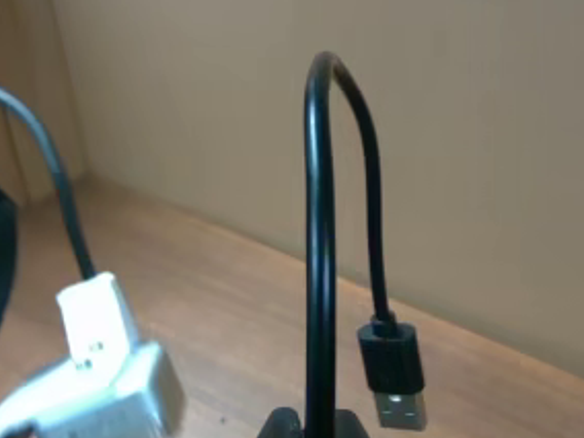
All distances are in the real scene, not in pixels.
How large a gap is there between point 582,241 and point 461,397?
0.203 meters

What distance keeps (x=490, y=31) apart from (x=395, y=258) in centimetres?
30.9

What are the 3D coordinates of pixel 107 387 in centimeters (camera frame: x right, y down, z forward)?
(-5.9, 5.4, 21.8)

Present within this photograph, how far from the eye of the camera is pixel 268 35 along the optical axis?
2.408 feet

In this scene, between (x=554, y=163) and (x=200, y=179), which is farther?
(x=200, y=179)

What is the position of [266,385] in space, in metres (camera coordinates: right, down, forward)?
(-0.026, 0.177, 0.720)

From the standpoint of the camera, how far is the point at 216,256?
0.903 meters

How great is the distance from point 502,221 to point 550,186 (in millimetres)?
69

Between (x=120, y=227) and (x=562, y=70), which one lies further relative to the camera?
(x=120, y=227)

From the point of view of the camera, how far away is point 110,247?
932 mm

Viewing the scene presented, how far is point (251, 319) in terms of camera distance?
0.803 meters

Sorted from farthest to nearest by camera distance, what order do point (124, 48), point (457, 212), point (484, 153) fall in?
point (124, 48)
point (457, 212)
point (484, 153)

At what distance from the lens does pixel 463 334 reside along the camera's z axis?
767 mm

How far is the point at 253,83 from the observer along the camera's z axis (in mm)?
783

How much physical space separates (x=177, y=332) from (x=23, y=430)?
1.861 ft

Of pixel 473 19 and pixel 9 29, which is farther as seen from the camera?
pixel 9 29

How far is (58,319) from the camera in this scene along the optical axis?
81.6cm

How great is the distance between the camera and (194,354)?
2.498 ft

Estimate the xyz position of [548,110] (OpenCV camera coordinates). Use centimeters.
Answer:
(23.1, -9.8, 58.7)

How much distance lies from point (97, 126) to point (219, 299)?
0.366m

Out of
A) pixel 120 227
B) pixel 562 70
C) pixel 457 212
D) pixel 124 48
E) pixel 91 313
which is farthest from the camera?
pixel 120 227

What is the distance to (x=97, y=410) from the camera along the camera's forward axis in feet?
0.710

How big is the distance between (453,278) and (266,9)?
366 millimetres
